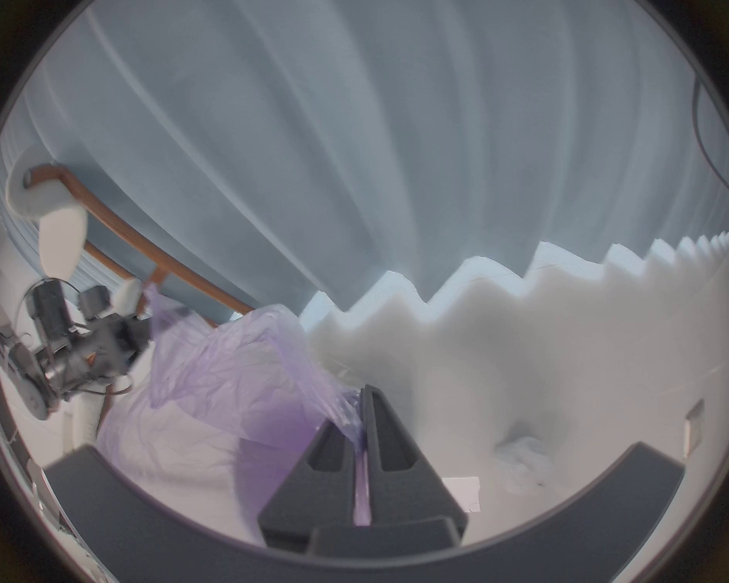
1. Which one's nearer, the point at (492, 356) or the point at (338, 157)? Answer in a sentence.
It looks like the point at (338, 157) is nearer.
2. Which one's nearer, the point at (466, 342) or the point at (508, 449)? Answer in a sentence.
It looks like the point at (508, 449) is nearer.
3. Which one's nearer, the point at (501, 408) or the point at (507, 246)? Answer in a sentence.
It looks like the point at (501, 408) is nearer.
